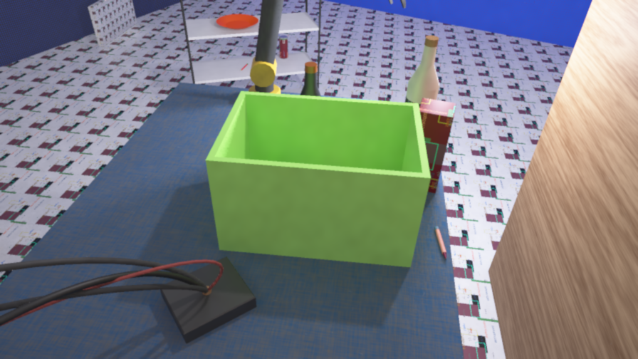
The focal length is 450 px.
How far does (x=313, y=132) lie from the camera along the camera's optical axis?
1003mm

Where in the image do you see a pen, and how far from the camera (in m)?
[441, 241], 0.924 m

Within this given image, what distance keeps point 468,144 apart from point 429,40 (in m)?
1.668

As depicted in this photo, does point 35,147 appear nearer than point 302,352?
No

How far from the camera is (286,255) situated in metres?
0.893

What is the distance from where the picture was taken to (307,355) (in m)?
0.725

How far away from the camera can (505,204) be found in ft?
7.098

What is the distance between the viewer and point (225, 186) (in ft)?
2.623

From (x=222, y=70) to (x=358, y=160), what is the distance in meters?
1.831

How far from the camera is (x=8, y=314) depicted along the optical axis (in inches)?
20.30

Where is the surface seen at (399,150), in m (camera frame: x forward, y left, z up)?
(1.011, -0.180, 0.065)

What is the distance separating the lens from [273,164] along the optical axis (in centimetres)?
76.2

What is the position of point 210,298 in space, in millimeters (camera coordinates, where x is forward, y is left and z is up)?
(771, 186, -204)

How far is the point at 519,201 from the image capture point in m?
1.554

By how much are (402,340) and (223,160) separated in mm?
427

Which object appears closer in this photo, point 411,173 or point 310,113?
point 411,173

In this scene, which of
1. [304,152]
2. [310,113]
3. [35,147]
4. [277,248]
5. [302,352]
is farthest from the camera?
[35,147]

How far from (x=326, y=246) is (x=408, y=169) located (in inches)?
9.30
